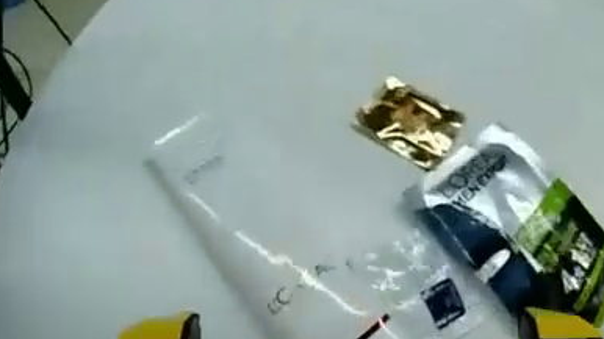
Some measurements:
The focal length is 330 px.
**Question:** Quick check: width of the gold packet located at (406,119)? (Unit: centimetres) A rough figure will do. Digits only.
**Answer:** 6

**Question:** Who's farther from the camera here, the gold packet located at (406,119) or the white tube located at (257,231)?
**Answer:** gold packet

